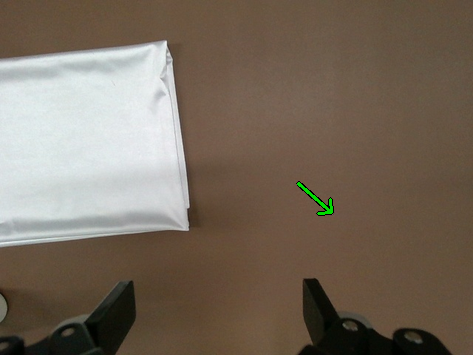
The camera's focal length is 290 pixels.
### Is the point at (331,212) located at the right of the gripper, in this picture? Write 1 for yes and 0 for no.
1

